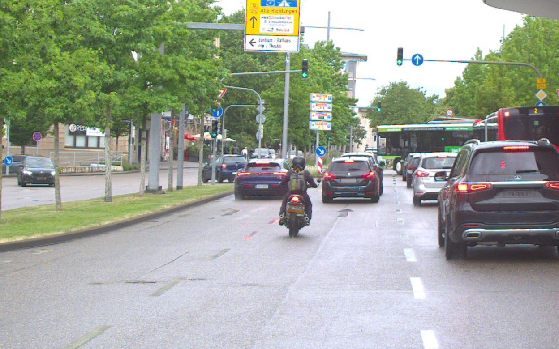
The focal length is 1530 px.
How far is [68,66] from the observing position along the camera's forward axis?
33047 mm

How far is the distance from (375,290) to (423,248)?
7.84 metres

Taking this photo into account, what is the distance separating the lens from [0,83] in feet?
105

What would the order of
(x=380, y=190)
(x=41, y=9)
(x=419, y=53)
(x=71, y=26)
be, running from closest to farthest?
(x=41, y=9) < (x=71, y=26) < (x=380, y=190) < (x=419, y=53)

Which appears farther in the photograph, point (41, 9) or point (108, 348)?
point (41, 9)

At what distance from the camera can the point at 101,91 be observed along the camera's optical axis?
38414 millimetres

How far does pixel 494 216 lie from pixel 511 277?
1910 millimetres

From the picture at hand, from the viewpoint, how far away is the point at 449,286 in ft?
61.2

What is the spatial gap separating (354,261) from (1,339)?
34.1 feet

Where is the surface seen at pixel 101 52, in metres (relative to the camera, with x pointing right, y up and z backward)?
(-4.48, 3.07, -38.72)

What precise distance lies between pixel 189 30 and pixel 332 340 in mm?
37450

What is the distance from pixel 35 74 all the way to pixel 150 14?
500 inches

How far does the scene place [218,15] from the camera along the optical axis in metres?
55.9

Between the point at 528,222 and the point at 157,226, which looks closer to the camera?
the point at 528,222

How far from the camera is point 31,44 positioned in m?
33.1

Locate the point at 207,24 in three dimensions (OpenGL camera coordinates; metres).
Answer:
(-2.51, 5.16, -53.20)

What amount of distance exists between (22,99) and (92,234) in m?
3.99

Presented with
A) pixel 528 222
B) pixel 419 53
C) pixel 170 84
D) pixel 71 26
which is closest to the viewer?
pixel 528 222

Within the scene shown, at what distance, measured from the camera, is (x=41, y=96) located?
1512 inches

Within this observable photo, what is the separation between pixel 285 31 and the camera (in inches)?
2072

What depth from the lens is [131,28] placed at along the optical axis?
44.5m

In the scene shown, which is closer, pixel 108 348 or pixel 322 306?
pixel 108 348

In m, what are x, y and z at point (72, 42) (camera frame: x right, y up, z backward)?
(-5.18, 3.29, -38.42)
